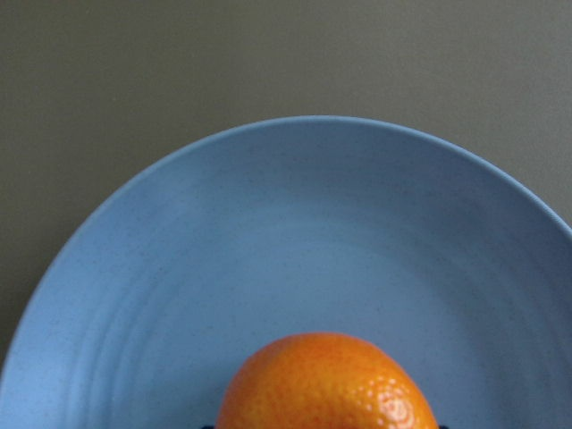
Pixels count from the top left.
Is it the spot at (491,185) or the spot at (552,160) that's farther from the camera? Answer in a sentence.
Between the spot at (552,160) and the spot at (491,185), the one that lies farther from the camera is the spot at (552,160).
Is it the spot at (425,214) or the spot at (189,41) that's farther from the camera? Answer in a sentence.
Between the spot at (189,41) and the spot at (425,214), the one that lies farther from the camera is the spot at (189,41).
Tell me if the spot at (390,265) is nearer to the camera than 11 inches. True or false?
true
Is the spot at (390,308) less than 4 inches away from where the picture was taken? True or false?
false
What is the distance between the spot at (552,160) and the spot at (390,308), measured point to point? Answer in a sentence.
The straight-line distance between the spot at (552,160) and the spot at (390,308) is 4.0 inches.
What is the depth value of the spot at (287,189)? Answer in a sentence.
From the lens, the spot at (287,189) is about 6.8 inches away.
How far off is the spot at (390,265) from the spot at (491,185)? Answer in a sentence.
As the crow flies, the spot at (491,185) to the spot at (390,265) is 2.0 inches.
